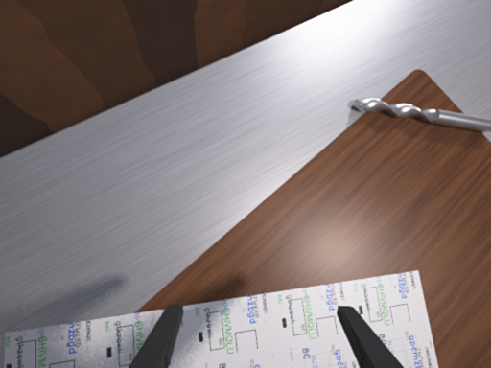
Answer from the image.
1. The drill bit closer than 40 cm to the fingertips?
Yep
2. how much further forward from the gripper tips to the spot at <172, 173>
Around 9.2 cm
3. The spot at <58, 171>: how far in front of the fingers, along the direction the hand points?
Around 8.4 cm
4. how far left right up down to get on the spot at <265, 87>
1.1 cm right, 10.7 cm up
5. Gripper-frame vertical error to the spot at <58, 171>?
4.8 cm up
